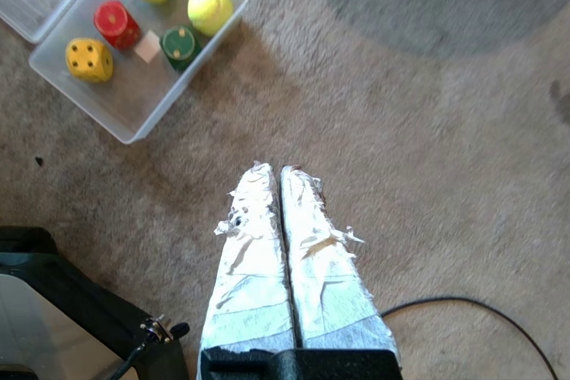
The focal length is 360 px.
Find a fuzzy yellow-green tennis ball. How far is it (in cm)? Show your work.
Location: (212, 14)
Endpoints: (188, 14), (232, 14)
Size in pixels = 232 - 188 = 44 px
Real size ≈ 6.2 cm
Depth = focal length · real size / size in pixels = 360 · 6.2 / 44 = 50.7 cm
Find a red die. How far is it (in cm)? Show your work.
Location: (115, 23)
Endpoints: (103, 35), (130, 15)
Size in pixels = √((130 - 103)² + (35 - 15)²) = 34 px
Real size ≈ 4.8 cm
Depth = focal length · real size / size in pixels = 360 · 4.8 / 34 = 50.8 cm
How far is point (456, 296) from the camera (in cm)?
60.5
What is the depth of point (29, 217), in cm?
59.4
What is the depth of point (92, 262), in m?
0.60
